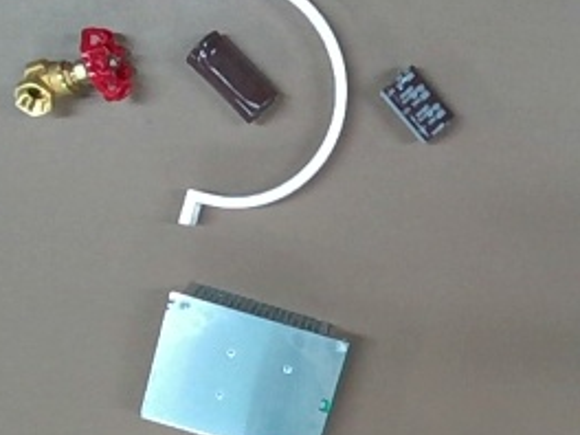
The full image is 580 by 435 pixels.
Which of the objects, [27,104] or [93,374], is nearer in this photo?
[27,104]

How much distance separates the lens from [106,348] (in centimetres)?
64.9

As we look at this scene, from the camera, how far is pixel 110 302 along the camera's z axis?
0.643m

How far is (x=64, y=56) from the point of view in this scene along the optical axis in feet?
2.030

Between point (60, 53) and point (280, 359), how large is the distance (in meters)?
0.266

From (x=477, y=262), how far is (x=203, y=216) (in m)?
0.202

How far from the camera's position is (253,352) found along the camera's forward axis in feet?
1.966

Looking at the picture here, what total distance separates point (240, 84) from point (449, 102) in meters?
0.145

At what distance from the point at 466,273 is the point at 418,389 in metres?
0.096

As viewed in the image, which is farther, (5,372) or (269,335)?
(5,372)

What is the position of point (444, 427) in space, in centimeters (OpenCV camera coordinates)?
(11.8, 15.9, 63.3)

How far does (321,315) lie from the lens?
0.629 metres

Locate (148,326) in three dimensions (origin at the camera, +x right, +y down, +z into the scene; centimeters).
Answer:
(-10.5, 8.2, 64.3)

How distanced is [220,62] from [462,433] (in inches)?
12.80

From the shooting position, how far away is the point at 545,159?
0.595 meters

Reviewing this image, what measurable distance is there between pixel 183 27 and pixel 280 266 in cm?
18.3

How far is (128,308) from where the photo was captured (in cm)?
64.3

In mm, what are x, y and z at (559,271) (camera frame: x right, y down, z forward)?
(195, 39, 606)

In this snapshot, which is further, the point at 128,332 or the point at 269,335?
the point at 128,332

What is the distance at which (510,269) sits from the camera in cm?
60.9

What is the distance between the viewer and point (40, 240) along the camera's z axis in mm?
641
